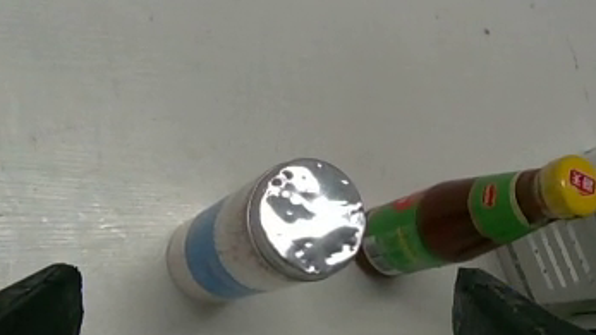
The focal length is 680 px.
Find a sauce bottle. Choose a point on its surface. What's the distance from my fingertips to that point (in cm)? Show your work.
Where the fingertips would meet: at (263, 282), depth ≈ 14.9 cm
Sauce bottle: at (456, 220), depth ≈ 40.2 cm
Ahead = object depth - fingertip depth = 40.2 - 14.9 = 25.3 cm
Right of the fingertips ≈ 10.6 cm
Down from the fingertips ≈ -0.8 cm
Straight-line distance = √(ahead² + right² + down²) = √(25.3² + 10.6² + (-0.8)²) = 27.4 cm
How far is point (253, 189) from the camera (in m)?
0.316
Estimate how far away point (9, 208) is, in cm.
40.2
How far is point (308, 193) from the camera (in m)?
0.321
